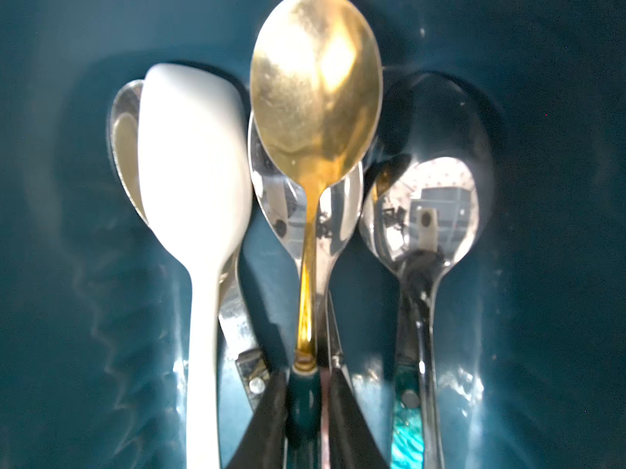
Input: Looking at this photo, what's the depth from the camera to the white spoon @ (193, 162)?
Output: 3.3 in
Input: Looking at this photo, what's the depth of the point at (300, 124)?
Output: 3.1 in
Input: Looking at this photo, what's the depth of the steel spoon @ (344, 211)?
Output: 3.5 in
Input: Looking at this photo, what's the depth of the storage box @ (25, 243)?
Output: 2.6 in
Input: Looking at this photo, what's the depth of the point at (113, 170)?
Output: 3.4 in
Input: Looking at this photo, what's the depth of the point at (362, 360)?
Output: 4.5 in
